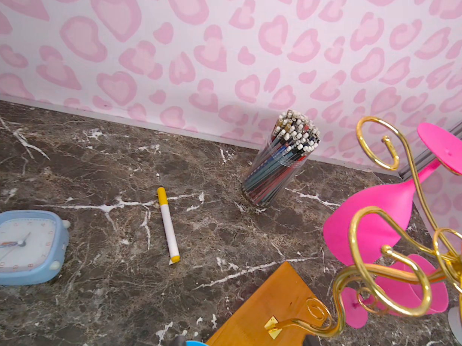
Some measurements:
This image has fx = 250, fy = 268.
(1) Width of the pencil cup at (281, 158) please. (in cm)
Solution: About 8.1 cm, judging by the image.
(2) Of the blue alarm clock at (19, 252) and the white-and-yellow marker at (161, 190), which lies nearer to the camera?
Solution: I'd say the blue alarm clock.
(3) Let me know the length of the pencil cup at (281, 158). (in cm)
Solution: close to 20.0 cm
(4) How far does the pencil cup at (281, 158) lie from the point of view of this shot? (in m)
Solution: The pencil cup at (281, 158) sits about 0.448 m away.
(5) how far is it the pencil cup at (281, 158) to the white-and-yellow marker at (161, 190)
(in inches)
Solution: About 9.1 in.
